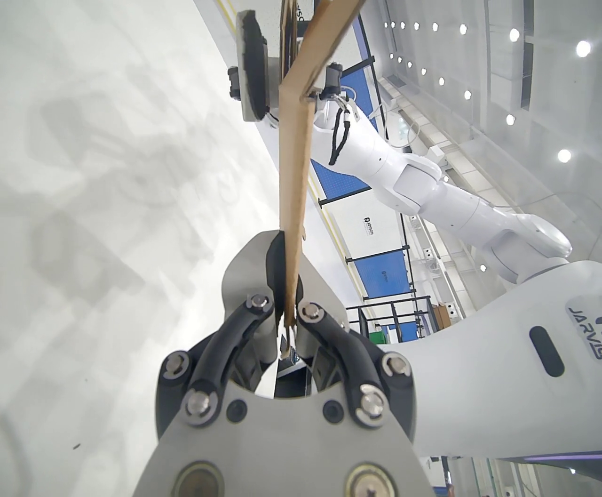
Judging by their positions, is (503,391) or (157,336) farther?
(503,391)

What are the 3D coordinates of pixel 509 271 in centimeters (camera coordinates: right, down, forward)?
(44.8, 3.9, 43.1)

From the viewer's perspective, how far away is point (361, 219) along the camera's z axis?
354.0 centimetres

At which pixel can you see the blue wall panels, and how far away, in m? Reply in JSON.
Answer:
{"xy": [380, 278], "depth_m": 3.948}

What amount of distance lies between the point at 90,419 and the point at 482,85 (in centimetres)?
628.2

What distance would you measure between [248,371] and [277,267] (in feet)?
0.163

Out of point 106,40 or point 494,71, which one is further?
point 494,71

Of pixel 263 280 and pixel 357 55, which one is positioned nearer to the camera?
pixel 263 280

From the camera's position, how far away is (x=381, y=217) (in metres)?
3.437

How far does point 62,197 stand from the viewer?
0.165 metres

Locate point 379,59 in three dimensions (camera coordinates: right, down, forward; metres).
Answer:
(2.359, -4.973, 5.521)

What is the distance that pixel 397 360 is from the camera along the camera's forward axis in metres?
0.073

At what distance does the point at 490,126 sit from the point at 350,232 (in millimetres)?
3705

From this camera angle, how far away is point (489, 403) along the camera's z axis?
30.5 cm

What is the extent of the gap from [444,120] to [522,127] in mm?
2020

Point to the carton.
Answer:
(293, 187)

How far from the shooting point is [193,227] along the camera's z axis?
0.292 m

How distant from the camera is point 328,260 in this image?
3272 millimetres

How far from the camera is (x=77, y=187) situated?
6.96 inches
